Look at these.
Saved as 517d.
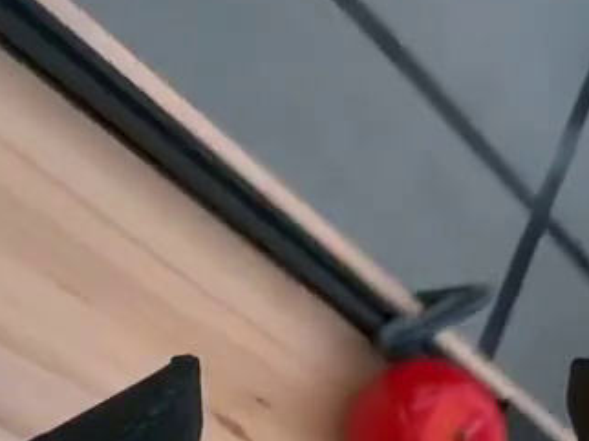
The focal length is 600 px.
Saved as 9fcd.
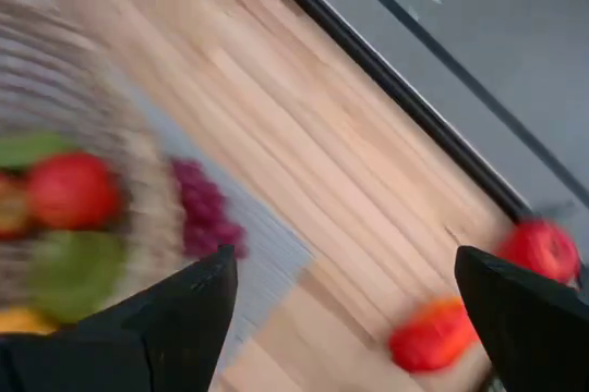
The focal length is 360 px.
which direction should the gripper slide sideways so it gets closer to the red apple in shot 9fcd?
Left

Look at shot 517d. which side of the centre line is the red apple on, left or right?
Right

